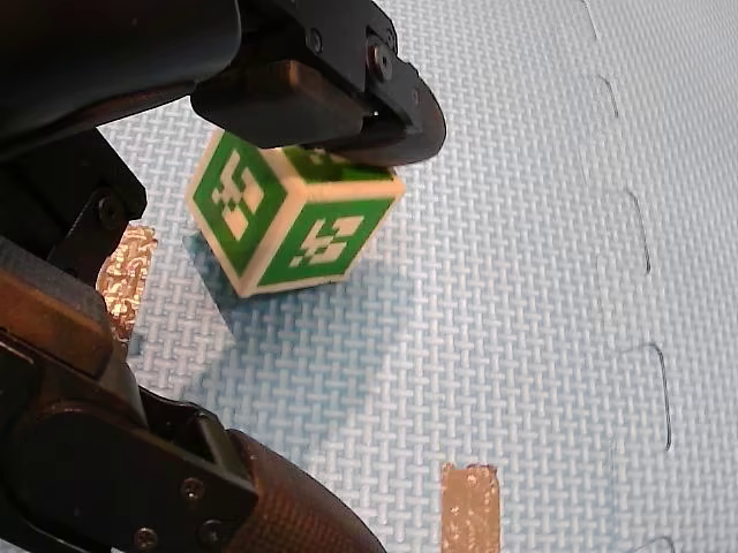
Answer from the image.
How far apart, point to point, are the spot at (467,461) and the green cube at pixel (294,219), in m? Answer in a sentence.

The spot at (467,461) and the green cube at pixel (294,219) sit about 0.074 m from each other.

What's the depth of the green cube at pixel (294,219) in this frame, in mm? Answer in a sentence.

Measured from the camera, the green cube at pixel (294,219) is 159 mm away.

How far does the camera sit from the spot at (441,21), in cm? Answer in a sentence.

Measured from the camera, the spot at (441,21) is 26.2 cm away.

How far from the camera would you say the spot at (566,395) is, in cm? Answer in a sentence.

The distance between the lens and the spot at (566,395) is 19.9 cm.

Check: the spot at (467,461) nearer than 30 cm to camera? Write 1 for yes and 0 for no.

1

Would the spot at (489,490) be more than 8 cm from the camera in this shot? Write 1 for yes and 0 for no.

1

